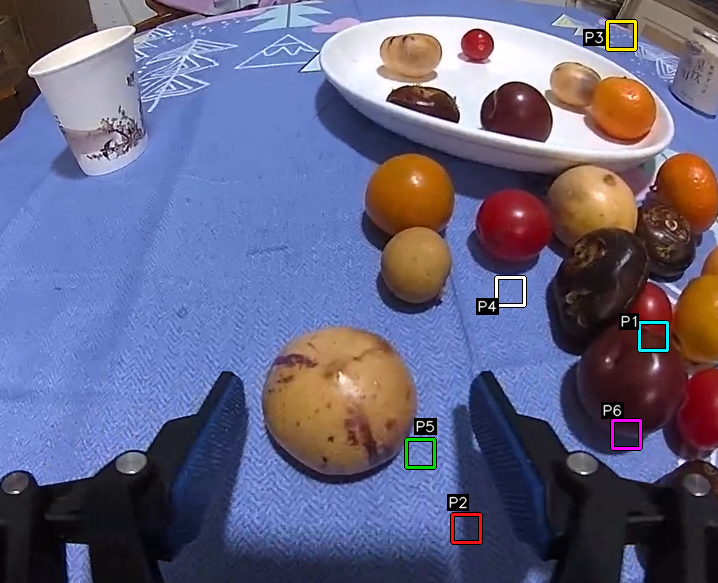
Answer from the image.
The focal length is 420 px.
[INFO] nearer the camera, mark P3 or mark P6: mark P6
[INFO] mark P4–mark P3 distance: 59 cm
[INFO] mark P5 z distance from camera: 13 cm
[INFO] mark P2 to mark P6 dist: 6 cm
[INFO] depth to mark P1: 11 cm
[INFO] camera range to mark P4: 17 cm
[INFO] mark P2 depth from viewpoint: 11 cm
